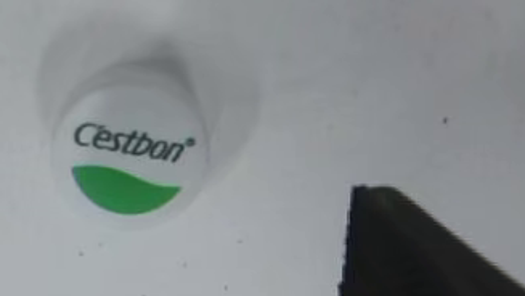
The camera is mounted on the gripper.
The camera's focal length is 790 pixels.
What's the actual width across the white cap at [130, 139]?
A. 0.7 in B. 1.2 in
B

